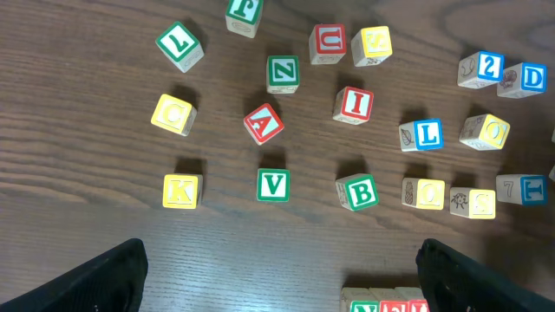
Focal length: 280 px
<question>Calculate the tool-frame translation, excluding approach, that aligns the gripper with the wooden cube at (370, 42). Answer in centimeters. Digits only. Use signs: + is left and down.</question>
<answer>[-9.2, -5.1]</answer>
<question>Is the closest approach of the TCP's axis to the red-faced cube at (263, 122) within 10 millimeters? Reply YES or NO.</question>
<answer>NO</answer>
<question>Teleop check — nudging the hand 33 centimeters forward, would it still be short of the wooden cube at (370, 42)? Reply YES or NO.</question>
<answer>NO</answer>
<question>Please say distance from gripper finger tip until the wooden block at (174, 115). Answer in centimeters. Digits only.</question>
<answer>20.2</answer>
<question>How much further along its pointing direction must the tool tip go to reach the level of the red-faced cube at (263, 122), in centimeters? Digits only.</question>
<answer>18.4</answer>
